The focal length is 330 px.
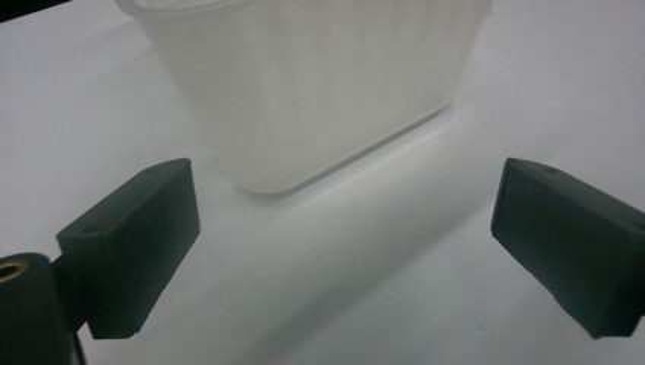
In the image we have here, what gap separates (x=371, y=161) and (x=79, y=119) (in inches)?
7.75

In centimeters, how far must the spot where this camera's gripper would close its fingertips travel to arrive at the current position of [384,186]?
5.0

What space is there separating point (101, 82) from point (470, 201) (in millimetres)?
268

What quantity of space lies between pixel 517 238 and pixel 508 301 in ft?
0.184

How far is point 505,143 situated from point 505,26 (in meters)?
0.122

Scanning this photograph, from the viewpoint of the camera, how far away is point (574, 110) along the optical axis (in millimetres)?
177

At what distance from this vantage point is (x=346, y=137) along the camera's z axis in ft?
0.485

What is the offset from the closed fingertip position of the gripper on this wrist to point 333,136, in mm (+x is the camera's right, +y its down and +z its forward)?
(-5, -22, 30)

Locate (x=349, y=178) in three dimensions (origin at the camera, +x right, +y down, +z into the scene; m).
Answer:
(0.013, -0.002, 0.163)

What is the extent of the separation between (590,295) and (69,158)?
24.3 cm

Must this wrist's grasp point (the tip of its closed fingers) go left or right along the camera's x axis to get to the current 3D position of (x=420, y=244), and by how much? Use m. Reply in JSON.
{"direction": "right", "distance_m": 0.031}

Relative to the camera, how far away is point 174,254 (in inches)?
3.21

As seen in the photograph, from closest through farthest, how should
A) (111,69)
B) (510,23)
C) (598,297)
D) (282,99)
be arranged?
(598,297)
(282,99)
(510,23)
(111,69)

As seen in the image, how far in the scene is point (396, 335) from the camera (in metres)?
0.116

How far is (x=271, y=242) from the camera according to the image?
145 millimetres

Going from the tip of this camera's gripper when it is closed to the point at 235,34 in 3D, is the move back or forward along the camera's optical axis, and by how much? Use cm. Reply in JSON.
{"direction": "back", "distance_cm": 2.3}

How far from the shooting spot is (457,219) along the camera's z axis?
14.2cm

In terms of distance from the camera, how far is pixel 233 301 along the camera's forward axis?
0.423 ft

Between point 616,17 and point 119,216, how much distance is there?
32.1 cm

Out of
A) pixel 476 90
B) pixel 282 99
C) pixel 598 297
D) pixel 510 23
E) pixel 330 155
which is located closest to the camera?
pixel 598 297

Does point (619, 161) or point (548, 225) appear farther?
point (619, 161)

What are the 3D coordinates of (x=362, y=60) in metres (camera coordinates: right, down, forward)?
(0.015, -0.045, 0.120)

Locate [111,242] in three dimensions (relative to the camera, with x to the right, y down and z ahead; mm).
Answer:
(-39, 11, 61)

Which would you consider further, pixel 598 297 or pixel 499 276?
pixel 499 276

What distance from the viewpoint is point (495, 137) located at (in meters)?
0.170

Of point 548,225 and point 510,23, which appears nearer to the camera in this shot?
point 548,225

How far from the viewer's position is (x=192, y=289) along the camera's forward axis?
13.4 centimetres
